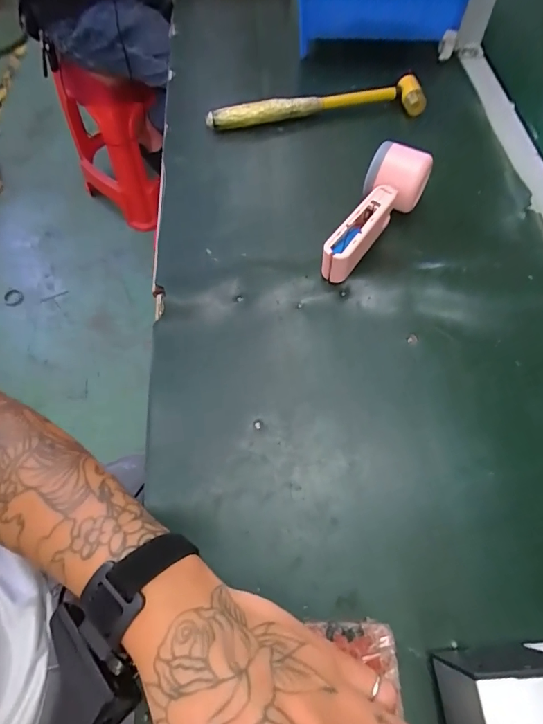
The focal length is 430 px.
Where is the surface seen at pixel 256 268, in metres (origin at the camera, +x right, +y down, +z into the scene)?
(-0.015, -0.097, 0.442)

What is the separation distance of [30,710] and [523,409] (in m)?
0.48

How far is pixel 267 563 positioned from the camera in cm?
31.7

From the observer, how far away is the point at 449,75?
0.59 metres

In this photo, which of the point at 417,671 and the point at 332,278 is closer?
the point at 417,671

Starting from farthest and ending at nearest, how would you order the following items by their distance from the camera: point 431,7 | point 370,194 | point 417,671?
point 431,7
point 370,194
point 417,671

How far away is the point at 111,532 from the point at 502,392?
1.074 feet

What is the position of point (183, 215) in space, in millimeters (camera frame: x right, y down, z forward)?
(-95, -157, 459)

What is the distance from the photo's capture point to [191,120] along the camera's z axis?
0.52 m

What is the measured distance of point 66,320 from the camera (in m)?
1.25

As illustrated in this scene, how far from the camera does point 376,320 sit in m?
0.41

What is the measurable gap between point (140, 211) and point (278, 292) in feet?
3.48

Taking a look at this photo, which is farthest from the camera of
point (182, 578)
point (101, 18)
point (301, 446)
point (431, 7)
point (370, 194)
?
point (101, 18)

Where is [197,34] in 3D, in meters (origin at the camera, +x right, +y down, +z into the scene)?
(-0.099, -0.440, 0.575)

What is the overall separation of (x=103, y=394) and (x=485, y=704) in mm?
1113

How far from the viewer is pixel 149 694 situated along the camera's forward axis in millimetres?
213

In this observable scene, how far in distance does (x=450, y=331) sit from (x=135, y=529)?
31.4 cm

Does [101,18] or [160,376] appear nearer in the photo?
[160,376]

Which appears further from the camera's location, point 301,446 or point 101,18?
point 101,18

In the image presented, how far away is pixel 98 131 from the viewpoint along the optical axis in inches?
45.53

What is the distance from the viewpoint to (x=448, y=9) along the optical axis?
0.53m

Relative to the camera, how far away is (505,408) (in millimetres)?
366

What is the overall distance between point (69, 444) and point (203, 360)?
0.13 metres
